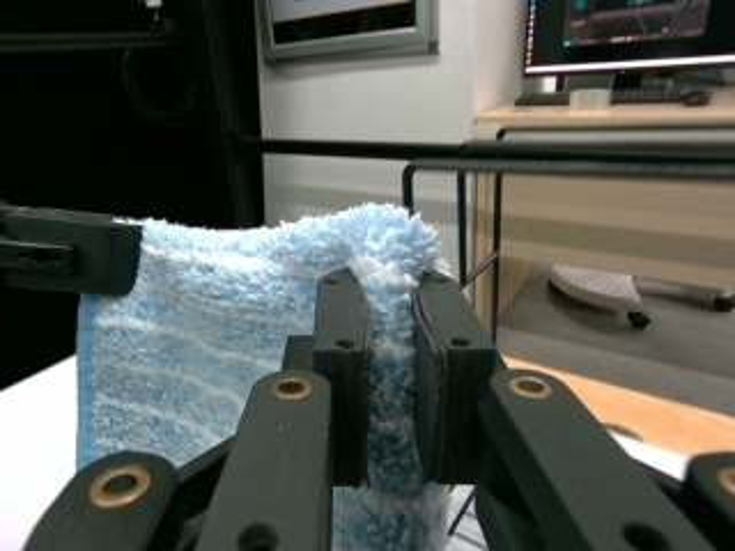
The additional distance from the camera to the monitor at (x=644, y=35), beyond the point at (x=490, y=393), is 144 cm.
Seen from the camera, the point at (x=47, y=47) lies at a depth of 116 cm.
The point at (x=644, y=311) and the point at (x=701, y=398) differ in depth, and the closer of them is the point at (x=701, y=398).
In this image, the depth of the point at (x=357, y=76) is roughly 156 cm.
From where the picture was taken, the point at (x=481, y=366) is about 8 cm away.
